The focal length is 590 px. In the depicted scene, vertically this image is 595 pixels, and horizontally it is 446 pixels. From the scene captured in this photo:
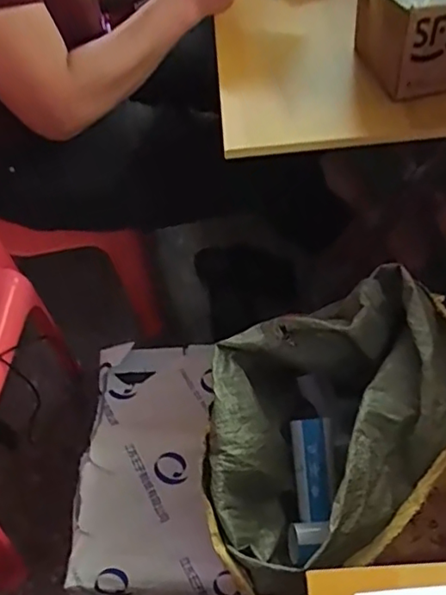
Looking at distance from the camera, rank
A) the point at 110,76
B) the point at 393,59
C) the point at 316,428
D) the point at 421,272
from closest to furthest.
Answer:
the point at 316,428 → the point at 393,59 → the point at 110,76 → the point at 421,272

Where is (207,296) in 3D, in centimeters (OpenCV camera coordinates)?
(-3.9, 0.4, 156.6)

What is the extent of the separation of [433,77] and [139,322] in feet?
3.265

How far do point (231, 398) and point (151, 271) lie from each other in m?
0.810

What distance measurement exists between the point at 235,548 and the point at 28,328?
582mm

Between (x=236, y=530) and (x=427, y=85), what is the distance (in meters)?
0.597

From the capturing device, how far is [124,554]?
0.729m

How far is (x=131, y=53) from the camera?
0.856 meters

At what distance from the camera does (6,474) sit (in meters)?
1.057

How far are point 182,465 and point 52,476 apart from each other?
1.243 feet

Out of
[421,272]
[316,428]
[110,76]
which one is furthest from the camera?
[421,272]

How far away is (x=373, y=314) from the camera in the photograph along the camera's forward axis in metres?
0.692

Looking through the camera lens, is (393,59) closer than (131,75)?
Yes

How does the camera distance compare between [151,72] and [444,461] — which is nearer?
[444,461]

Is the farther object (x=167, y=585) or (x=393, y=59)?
(x=393, y=59)

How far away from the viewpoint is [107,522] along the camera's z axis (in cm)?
76.4

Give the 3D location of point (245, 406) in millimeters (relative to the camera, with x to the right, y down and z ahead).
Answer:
(27, 132, 687)

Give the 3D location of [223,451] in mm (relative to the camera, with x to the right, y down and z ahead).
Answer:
(0, 177, 651)

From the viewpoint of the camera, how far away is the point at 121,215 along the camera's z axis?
3.328 ft

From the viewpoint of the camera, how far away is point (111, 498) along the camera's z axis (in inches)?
30.88

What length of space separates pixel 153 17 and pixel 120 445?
23.47 inches

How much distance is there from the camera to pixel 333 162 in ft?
3.616

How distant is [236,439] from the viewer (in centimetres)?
65.8
